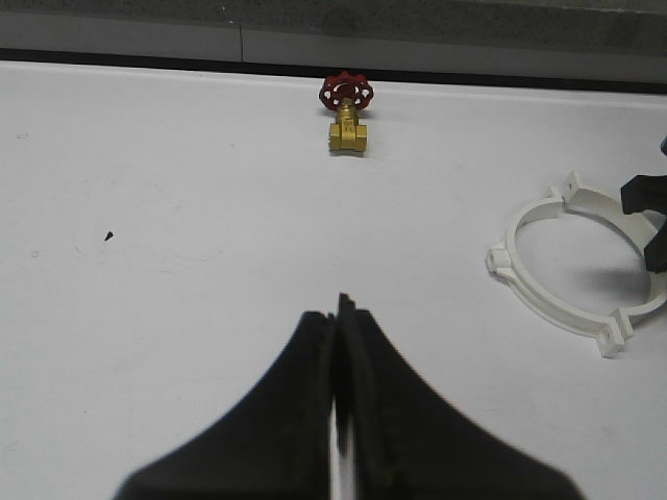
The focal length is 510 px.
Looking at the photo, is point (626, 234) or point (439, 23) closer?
point (626, 234)

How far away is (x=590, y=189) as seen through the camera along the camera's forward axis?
0.435 meters

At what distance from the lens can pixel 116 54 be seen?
1.771 feet

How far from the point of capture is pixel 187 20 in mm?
507

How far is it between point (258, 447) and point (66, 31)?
567mm

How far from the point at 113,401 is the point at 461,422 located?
0.962 ft

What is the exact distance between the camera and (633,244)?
430mm

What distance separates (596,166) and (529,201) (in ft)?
0.307

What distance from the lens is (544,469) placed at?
0.062 m

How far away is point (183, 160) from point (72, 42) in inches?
7.94

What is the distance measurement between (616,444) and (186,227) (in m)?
0.332

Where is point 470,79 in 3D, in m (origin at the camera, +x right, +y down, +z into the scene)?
(0.151, -0.164, 0.571)

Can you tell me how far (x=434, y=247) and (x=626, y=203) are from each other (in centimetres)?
13.8

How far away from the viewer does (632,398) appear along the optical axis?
33.9cm

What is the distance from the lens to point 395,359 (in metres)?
0.096

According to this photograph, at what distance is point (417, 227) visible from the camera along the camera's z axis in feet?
1.392

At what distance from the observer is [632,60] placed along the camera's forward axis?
1.800 ft

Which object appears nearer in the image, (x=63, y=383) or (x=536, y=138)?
(x=63, y=383)

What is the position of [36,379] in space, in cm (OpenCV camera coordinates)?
(-18.3, 9.4, 31.7)

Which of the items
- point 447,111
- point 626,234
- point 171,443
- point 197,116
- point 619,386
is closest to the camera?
point 171,443

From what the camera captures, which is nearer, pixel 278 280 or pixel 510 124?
pixel 278 280

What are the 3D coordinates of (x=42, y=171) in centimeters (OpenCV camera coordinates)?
(-24.5, -4.7, 43.1)

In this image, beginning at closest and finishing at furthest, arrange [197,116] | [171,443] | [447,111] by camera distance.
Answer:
[171,443] < [197,116] < [447,111]
